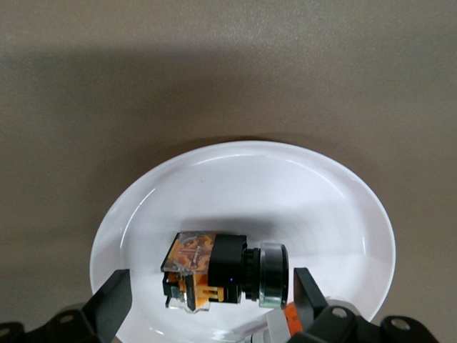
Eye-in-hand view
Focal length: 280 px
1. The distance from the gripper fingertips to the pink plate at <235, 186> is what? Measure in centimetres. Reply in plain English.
About 5.4 cm from the pink plate at <235, 186>.
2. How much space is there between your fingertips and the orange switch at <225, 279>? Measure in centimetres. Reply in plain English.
The fingertips are 2.1 cm from the orange switch at <225, 279>.
